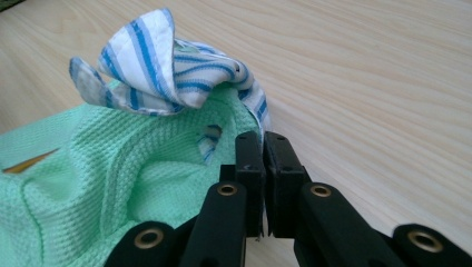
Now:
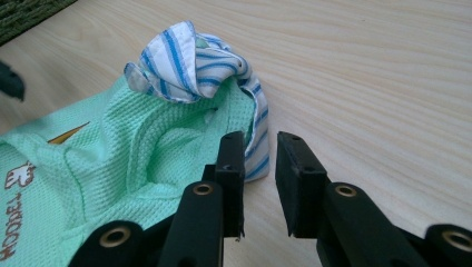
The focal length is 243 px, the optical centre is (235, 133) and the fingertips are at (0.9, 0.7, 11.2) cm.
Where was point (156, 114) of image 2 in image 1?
[136, 137]
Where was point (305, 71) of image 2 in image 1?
[314, 100]
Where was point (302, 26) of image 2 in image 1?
[311, 44]
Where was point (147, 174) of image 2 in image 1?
[127, 210]
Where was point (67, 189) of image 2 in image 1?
[21, 231]
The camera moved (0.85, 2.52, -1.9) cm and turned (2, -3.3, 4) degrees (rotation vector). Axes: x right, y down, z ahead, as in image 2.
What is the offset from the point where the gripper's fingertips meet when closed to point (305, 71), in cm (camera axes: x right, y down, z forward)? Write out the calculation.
Same point in image 1: (314, 100)
Lens distortion: small
Corrected for the turn = (314, 100) rotated by (-2, 3.3, -4) degrees = (327, 102)
Disparity in y = 102 - 71 = 31 px
Pixels from centre = 102 - 133 = -31 px
Depth = (focal length · move down - pixels from centre · move ahead) / disparity = (243 · 2.52 - (-31) · (-1.9)) / 31 = (612.36 - 58.9) / 31 = 553.46 / 31 = 17.9 cm
Right of the camera = (x - centre x) · depth / focal length = (305 - 235) · 17.9 / 243 = 5.2 cm
Down from the camera = (y - centre y) · depth / focal length = (71 - 133) · 17.9 / 243 = -4.6 cm
Offset = (right, down, depth) - fingertips = (5.2, -4.6, 17.9) - (0.9, 0.7, 11.2) = (4.3, -5.3, 6.7) cm
Would closing now pinch that exact spot? no
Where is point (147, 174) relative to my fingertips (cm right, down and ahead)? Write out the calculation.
Same point in image 1: (127, 210)
Lens distortion: small
Corrected for the turn = (127, 210) rotated by (-2, 3.3, -4) degrees = (148, 224)
Disparity in y = 224 - 174 = 50 px
Pixels from centre = 224 - 133 = 91 px
Depth = (focal length · move down - pixels from centre · move ahead) / disparity = (243 · 2.52 - 91 · (-1.9)) / 50 = (612.36 - (-172.9)) / 50 = 785.26 / 50 = 15.7 cm
Right of the camera = (x - centre x) · depth / focal length = (147 - 235) · 15.7 / 243 = -5.7 cm
Down from the camera = (y - centre y) · depth / focal length = (174 - 133) · 15.7 / 243 = 2.6 cm
Offset = (right, down, depth) - fingertips = (-5.7, 2.6, 15.7) - (0.9, 0.7, 11.2) = (-6.6, 1.9, 4.5) cm
Would closing now pinch that exact spot? no
